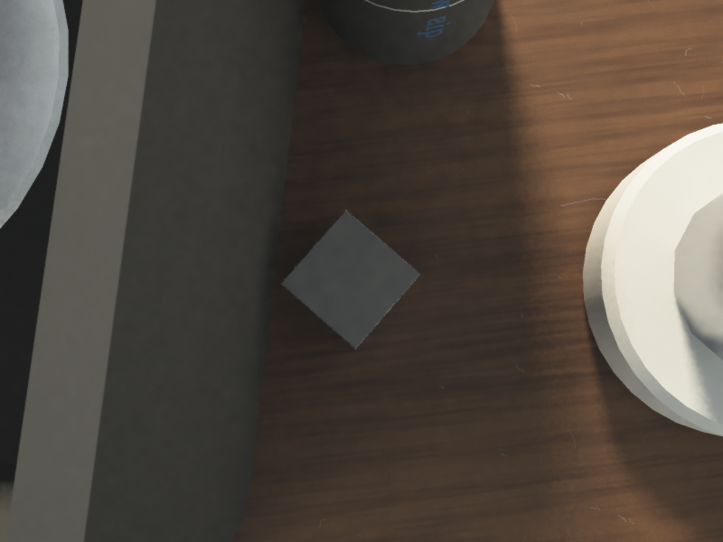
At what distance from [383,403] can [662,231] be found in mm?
134

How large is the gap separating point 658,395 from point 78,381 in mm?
248

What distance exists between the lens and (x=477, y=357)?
35.3cm

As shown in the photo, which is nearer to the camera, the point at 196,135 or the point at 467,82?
the point at 196,135

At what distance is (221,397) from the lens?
251mm

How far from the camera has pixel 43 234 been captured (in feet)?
1.17

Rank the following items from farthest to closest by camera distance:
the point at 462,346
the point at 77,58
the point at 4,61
the point at 462,346, the point at 4,61, the point at 77,58

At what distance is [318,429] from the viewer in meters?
0.35

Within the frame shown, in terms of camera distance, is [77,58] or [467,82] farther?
[467,82]

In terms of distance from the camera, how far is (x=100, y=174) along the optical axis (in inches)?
5.39

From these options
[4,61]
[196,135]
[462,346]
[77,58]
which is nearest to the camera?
[77,58]

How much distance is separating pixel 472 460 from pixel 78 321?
0.24m

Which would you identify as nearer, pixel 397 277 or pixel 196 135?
pixel 196 135

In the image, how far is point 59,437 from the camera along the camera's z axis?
0.436 ft

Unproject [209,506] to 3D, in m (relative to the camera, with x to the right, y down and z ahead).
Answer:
(-0.046, 0.071, 0.249)

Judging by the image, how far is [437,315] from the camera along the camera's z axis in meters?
0.35

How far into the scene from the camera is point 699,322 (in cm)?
30.8

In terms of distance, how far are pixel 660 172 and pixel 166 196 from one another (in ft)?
0.75

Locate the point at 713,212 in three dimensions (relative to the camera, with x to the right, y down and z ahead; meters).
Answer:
(0.129, -0.021, 0.301)

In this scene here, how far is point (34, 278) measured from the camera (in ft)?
1.16

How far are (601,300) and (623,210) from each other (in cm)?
3.7

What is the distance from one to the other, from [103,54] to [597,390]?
27.2cm

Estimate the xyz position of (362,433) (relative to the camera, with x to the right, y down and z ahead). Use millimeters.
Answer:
(1, 69, 350)
